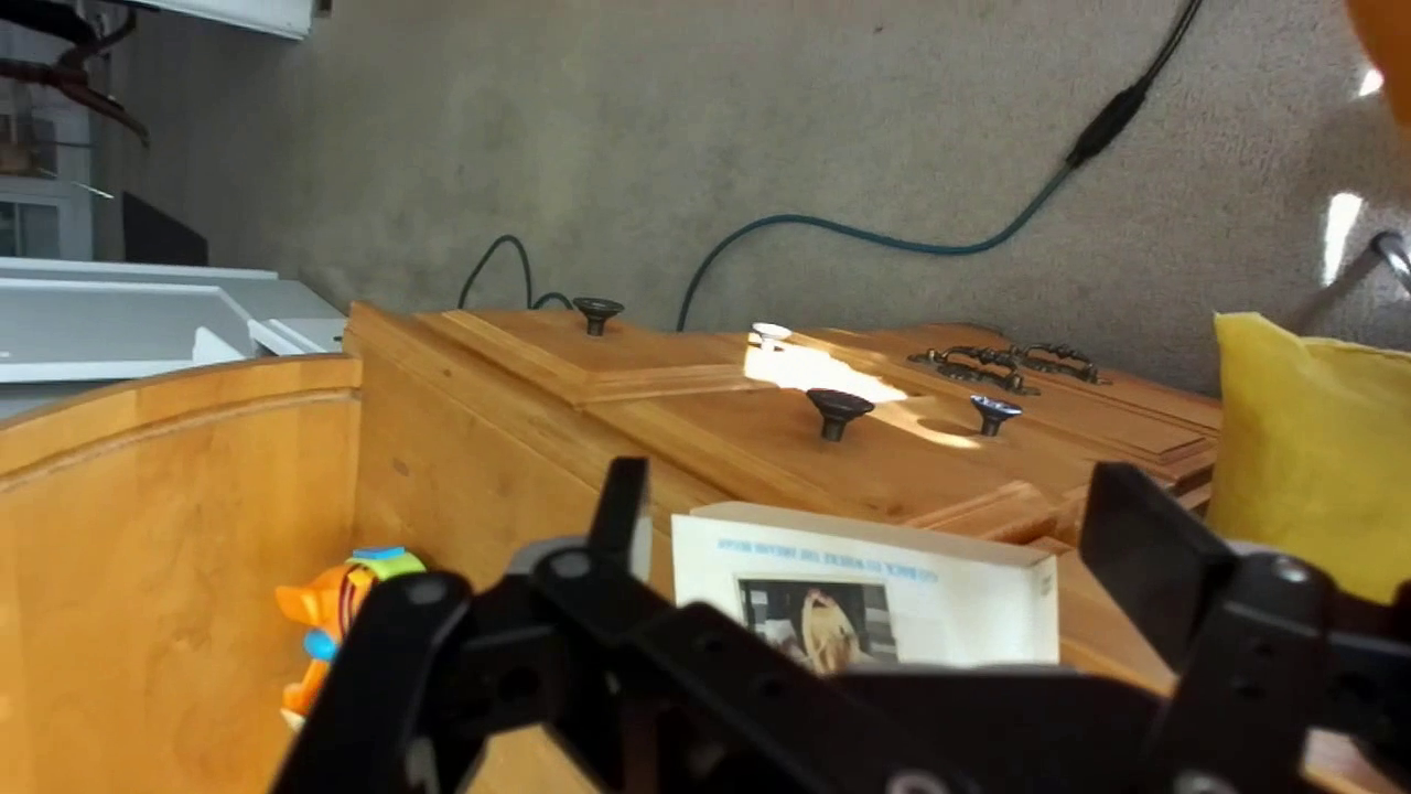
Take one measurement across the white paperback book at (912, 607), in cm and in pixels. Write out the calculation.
Physical size ≈ 10.1 cm
Edges: (674, 572), (1057, 629)
Apparent size = √((1057 − 674)² + (629 − 572)²) = 387 px
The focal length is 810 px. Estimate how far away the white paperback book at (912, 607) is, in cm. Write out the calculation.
Distance = focal length × physical size ÷ apparent size = 810 × 10.1 ÷ 387 = 21.1 cm
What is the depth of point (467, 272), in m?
1.967
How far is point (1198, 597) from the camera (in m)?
0.124
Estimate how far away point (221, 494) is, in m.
0.434
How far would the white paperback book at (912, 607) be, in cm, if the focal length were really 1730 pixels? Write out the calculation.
Distance = focal length × physical size ÷ apparent size = 1730 × 10.1 ÷ 387 = 45.1 cm
